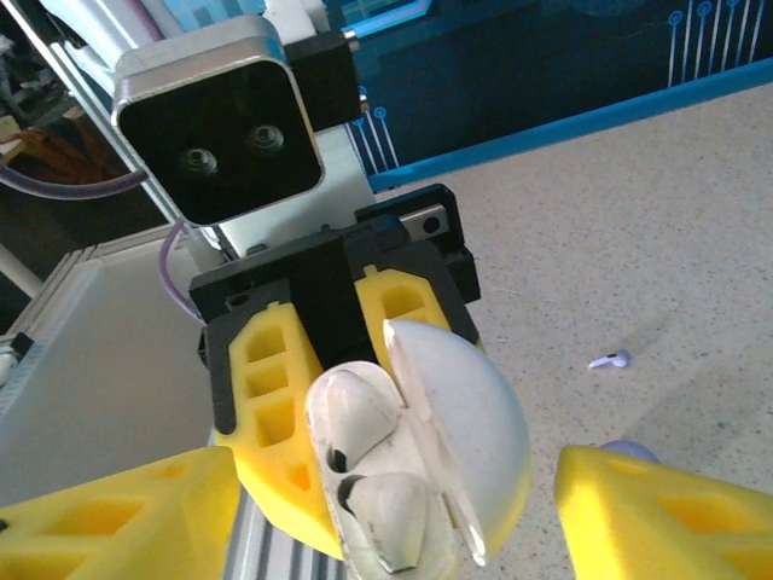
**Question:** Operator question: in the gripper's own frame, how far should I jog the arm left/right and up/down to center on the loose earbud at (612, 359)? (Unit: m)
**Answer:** 0.189 m right; 0.154 m down

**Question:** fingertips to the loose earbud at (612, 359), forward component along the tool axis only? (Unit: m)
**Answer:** 0.268 m

